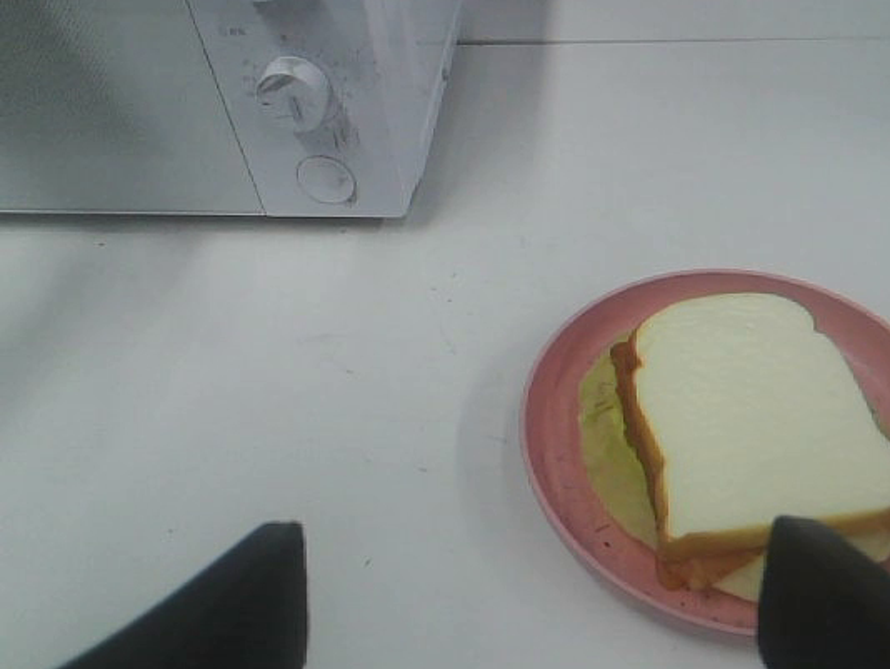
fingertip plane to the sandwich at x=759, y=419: 237 mm
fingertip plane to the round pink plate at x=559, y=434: 278 mm
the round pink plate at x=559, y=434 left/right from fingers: 19 mm to the right
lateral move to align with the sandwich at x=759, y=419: 107 mm to the right
